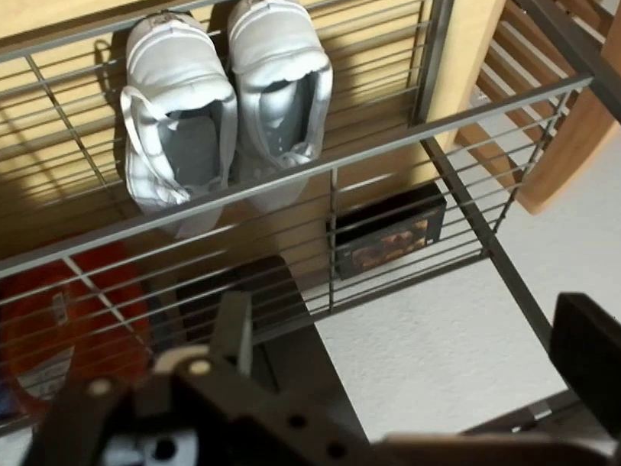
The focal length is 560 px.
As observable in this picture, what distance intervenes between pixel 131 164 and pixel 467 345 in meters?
0.69

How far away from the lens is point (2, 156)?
21.92 inches

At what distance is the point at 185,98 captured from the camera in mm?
457

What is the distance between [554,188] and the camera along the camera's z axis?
0.86 m

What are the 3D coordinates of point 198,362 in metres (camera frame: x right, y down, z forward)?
(-0.023, 0.027, 0.114)

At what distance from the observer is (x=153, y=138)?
18.46 inches

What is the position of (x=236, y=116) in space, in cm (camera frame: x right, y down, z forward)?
(-6.5, -10.2, 49.3)

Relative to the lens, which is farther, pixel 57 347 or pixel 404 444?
pixel 57 347

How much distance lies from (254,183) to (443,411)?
684 mm

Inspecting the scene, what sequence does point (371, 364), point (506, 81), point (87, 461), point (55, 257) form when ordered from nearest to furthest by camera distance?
point (87, 461)
point (55, 257)
point (506, 81)
point (371, 364)

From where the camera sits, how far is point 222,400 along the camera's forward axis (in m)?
0.10

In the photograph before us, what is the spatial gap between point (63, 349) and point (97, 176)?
8.24 inches

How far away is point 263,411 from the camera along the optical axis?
0.09m

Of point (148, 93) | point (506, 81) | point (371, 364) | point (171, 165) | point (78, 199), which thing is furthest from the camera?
point (371, 364)

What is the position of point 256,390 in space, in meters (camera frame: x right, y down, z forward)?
(-0.010, 0.029, 0.102)

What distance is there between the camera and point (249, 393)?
0.340 ft

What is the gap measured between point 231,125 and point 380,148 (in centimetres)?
15.1

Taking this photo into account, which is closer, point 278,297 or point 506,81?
point 506,81

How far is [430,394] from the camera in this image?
0.94m

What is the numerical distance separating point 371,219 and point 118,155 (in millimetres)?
442

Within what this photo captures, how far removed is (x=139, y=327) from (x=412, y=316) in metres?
0.51

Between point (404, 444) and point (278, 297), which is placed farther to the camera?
point (278, 297)

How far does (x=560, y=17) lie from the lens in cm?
44.4
